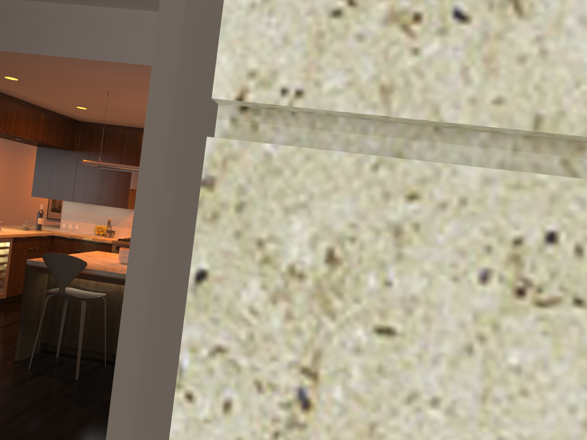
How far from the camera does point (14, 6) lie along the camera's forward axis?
395cm

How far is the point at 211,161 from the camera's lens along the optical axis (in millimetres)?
251

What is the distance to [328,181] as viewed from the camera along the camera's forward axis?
0.24 metres

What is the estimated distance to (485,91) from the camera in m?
0.24

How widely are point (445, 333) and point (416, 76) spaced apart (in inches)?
4.8

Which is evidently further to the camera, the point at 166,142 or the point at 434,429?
the point at 166,142

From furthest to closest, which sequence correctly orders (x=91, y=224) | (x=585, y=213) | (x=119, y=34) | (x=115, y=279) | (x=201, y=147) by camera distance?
(x=91, y=224) > (x=115, y=279) > (x=119, y=34) > (x=201, y=147) > (x=585, y=213)

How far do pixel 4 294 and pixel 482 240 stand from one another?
23.9 ft

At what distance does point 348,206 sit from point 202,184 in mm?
73

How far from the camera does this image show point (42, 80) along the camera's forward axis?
16.1 ft

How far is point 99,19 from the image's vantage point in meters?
3.88

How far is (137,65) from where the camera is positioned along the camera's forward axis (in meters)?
3.86

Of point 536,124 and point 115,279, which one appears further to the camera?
point 115,279

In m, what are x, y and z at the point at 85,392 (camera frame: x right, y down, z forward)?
(-1.65, 1.37, 4.05)

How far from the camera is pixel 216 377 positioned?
0.25 meters

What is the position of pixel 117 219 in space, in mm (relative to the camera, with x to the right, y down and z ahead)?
(-2718, -13, 7864)

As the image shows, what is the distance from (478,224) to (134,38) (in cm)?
407

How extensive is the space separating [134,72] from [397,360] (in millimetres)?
4287

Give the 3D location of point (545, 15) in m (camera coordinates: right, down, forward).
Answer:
(0.12, -0.09, 0.23)

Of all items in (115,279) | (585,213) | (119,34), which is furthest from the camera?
(115,279)

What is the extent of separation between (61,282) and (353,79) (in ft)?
14.9

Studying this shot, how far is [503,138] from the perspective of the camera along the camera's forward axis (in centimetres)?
25

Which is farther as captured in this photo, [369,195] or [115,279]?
[115,279]
